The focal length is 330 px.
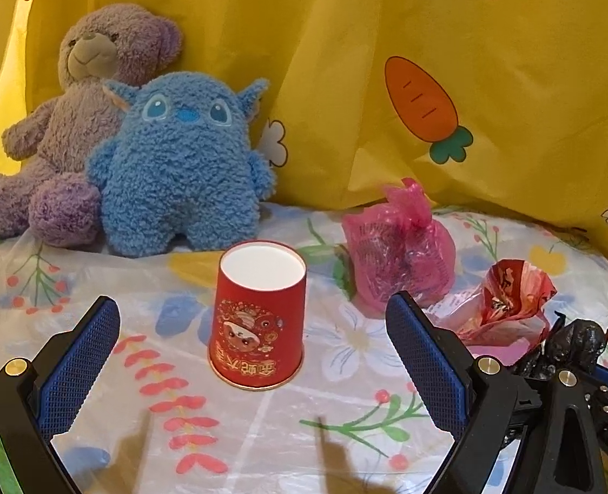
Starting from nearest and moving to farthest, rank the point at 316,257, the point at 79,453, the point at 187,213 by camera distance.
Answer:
the point at 79,453 → the point at 187,213 → the point at 316,257

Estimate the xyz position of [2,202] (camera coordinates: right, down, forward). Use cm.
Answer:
(-33.7, -3.9, 25.4)

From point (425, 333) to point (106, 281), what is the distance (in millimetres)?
265

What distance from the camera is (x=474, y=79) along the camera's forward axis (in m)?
0.350

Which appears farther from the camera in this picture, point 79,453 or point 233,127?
point 233,127

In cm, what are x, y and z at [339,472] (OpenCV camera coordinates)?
(2.7, 13.6, 16.4)

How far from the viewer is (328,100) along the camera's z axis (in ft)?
1.024

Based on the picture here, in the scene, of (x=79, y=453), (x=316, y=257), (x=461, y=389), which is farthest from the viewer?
(x=316, y=257)

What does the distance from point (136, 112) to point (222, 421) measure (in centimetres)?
29.2

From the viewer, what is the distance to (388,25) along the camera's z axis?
0.324 m

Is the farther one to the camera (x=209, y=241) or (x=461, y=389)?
(x=209, y=241)

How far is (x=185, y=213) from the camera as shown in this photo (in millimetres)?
308

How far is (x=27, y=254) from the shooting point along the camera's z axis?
242 millimetres

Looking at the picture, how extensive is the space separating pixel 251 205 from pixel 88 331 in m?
0.264

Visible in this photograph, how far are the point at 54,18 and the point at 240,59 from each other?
35.0 cm

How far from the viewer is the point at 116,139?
285 mm

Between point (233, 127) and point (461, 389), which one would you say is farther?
point (233, 127)

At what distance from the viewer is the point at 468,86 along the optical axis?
14.16 inches

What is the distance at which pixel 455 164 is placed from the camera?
1.379 ft

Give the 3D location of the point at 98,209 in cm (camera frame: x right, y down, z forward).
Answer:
(-19.8, -3.3, 27.4)

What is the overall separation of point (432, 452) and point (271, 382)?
12.3cm

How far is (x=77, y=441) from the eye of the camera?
140 mm

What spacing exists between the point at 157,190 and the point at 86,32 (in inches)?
10.76
